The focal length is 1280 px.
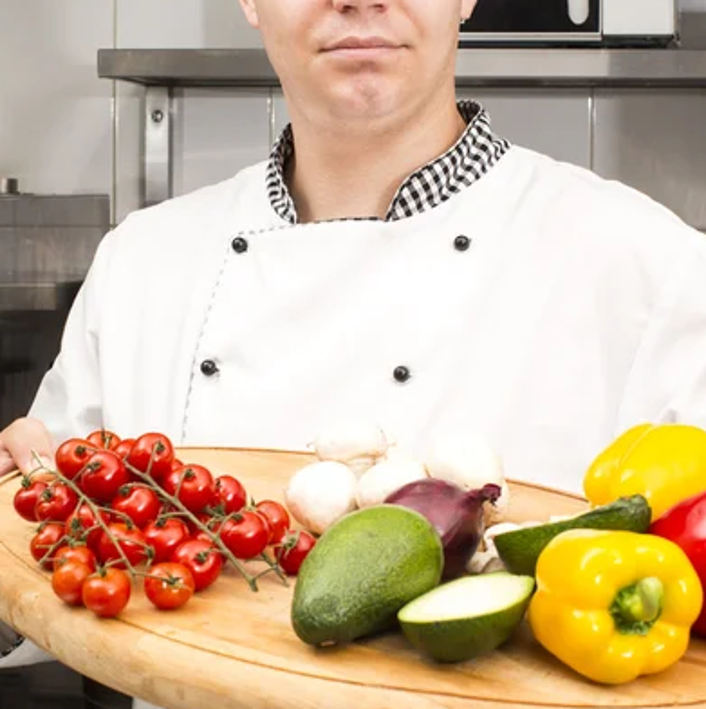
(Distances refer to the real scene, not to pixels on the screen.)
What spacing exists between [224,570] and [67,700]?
4.57 ft

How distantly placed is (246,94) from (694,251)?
1.37 metres

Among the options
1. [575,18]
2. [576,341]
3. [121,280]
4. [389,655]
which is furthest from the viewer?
[575,18]

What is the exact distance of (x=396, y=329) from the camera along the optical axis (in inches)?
47.9

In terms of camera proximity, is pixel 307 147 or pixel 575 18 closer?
pixel 307 147

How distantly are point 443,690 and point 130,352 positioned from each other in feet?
2.58

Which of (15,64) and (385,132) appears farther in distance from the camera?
(15,64)

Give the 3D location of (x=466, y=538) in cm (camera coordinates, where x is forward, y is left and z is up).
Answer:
(79, -7, -11)

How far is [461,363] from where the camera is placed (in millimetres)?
1189

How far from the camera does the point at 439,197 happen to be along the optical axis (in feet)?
4.14

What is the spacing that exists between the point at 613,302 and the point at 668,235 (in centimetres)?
8

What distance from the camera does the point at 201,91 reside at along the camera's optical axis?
7.84 ft

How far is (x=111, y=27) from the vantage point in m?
2.41

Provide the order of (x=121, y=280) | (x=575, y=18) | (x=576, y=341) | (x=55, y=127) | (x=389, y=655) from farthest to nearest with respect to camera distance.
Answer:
(x=55, y=127), (x=575, y=18), (x=121, y=280), (x=576, y=341), (x=389, y=655)

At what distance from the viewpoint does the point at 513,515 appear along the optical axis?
0.96 meters

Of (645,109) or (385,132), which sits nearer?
(385,132)

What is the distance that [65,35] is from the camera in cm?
242

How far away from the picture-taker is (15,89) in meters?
2.45

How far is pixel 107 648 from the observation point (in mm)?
725

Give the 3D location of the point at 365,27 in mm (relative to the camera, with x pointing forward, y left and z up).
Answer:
(1145, -11, 296)

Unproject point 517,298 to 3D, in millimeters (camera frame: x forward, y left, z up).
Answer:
(1201, -155, 53)

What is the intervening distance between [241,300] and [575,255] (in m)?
0.34

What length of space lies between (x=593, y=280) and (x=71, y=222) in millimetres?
1247
